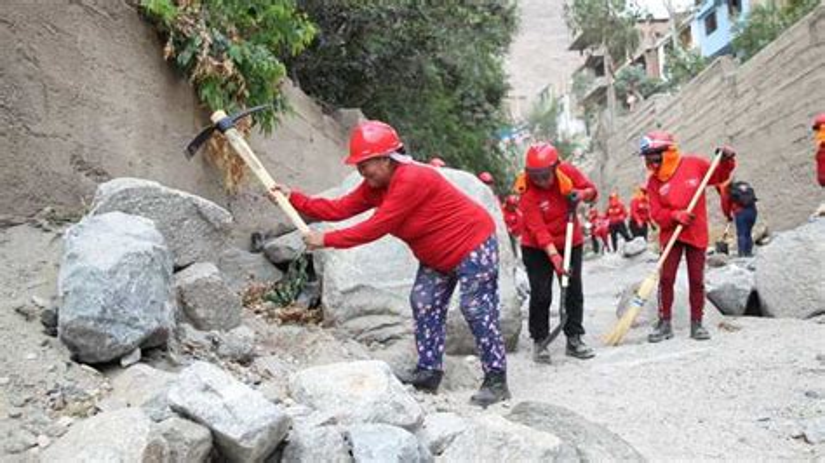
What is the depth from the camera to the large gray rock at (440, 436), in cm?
310.6
